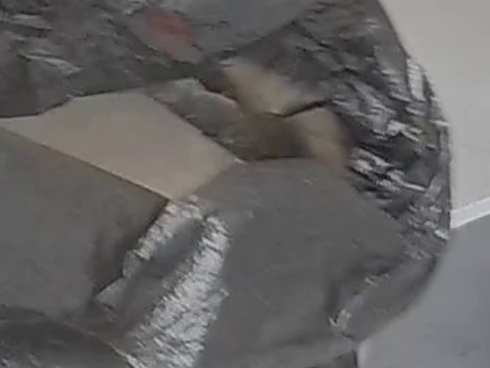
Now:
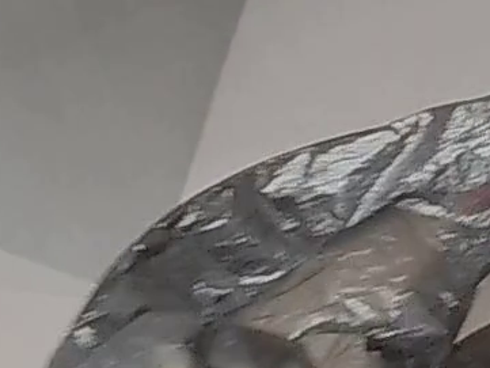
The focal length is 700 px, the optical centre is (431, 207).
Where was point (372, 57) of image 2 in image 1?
out of view
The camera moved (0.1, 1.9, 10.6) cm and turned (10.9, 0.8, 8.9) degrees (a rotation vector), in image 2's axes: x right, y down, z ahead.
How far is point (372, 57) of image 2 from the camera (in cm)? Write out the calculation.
In image 1: out of view, so can't triangulate
Depth by eye ≈ 81.1 cm
